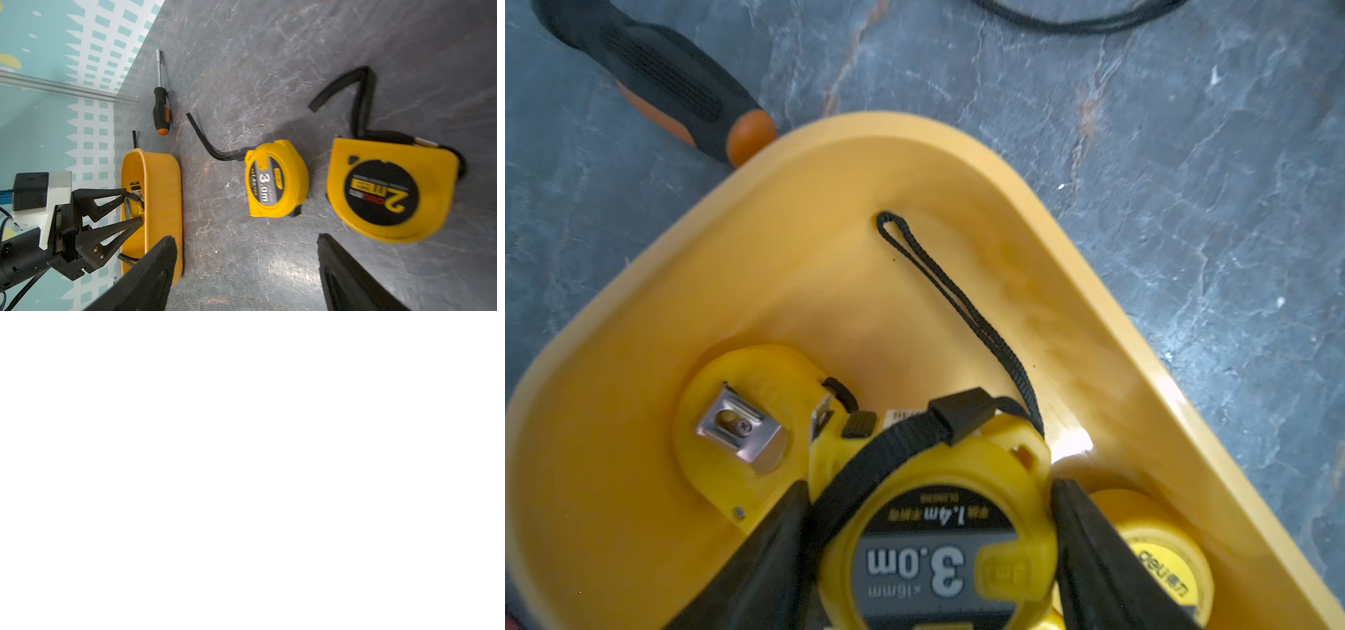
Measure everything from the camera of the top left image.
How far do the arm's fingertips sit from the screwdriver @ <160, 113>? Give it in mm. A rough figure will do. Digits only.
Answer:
322
